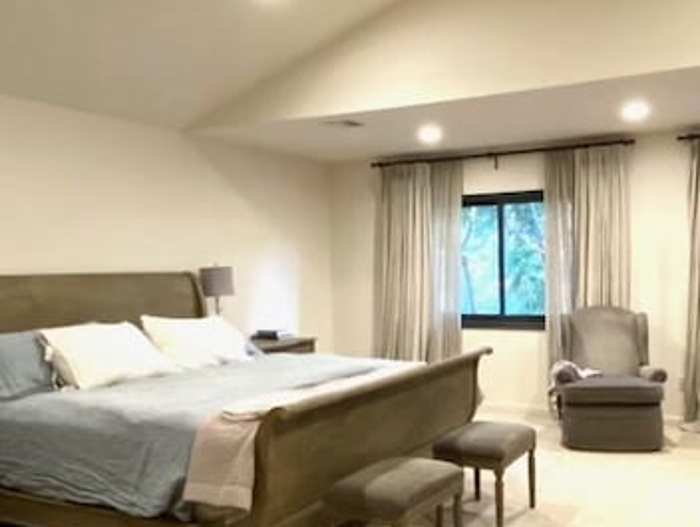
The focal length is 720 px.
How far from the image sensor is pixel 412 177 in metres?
6.56

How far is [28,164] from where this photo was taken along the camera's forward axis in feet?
15.3

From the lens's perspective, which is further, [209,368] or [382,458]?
[209,368]

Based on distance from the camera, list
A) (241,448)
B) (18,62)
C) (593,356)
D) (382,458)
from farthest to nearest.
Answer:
(593,356) > (18,62) > (382,458) > (241,448)

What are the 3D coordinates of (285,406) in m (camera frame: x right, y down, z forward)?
(-0.23, 0.54, 2.74)

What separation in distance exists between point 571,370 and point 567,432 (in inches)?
17.9

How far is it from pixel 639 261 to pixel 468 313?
64.9 inches

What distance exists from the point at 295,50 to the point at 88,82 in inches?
51.5

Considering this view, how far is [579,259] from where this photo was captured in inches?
223

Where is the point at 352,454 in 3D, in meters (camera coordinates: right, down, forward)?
(0.02, 0.85, 3.20)

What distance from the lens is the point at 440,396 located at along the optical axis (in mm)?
3914

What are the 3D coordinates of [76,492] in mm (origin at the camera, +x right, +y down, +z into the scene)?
(-1140, 971, 3213)

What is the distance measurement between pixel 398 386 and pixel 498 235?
3.23m

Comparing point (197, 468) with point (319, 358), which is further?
point (319, 358)

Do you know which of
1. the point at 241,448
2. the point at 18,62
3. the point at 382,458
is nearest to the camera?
the point at 241,448

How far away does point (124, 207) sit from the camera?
5219mm

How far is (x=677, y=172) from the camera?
17.6 feet

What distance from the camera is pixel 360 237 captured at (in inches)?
280

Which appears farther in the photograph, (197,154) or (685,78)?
(197,154)

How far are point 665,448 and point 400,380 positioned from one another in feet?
8.16

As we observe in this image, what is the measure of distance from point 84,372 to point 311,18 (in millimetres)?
2518

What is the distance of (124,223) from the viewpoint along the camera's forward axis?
521 cm

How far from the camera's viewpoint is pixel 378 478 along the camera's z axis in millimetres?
2851
